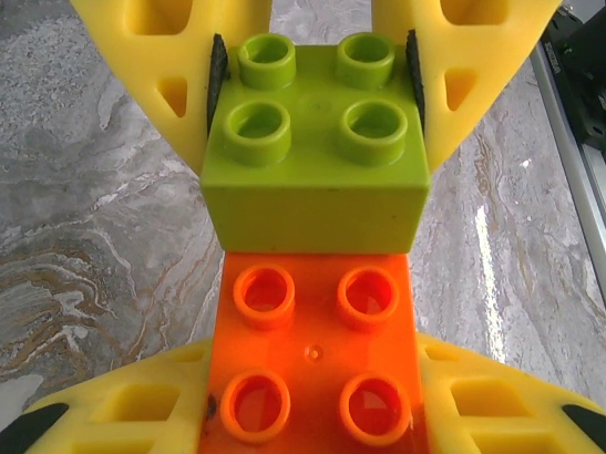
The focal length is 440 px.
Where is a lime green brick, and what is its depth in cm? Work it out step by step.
Position in the image: (316, 168)
Opposite edges: (208, 143), (422, 143)
Size in the image = 422 - 208 = 214 px
Real size ≈ 3.1 cm
Depth = focal length * real size / size in the image = 440 * 3.1 / 214 = 6.4 cm
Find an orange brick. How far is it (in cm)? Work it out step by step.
Position in the image: (316, 374)
Opposite edges: (212, 358), (417, 358)
Size in the image = 417 - 212 = 205 px
Real size ≈ 3.1 cm
Depth = focal length * real size / size in the image = 440 * 3.1 / 205 = 6.7 cm
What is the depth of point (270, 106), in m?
0.064
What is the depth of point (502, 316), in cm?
22.7
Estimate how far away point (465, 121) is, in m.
0.067
